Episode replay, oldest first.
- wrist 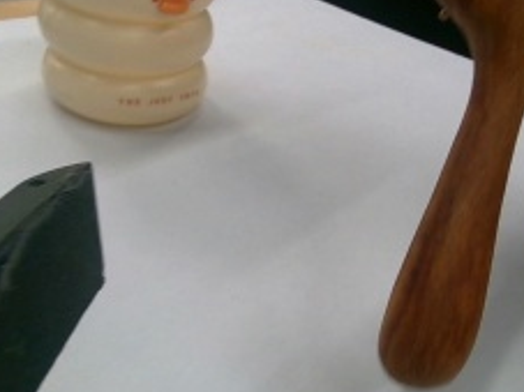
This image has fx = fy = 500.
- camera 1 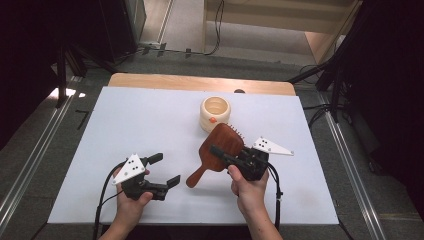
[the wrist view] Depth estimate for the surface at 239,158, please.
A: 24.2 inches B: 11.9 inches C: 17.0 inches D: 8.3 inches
B
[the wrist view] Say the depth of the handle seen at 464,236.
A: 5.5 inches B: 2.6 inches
A
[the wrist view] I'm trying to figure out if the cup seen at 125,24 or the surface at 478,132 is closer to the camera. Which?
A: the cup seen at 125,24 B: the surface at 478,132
B
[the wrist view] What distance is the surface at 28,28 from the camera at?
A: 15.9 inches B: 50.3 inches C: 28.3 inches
A
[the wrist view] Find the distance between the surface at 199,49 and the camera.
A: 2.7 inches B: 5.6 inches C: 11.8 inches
C
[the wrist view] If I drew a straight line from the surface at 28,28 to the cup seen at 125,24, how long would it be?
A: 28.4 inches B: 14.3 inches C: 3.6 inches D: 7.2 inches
D
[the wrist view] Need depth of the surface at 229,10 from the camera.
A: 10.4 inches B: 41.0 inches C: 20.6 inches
C
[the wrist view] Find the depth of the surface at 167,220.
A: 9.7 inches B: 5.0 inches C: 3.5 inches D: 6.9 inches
A
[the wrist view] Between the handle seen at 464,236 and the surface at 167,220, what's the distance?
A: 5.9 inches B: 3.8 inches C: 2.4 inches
A
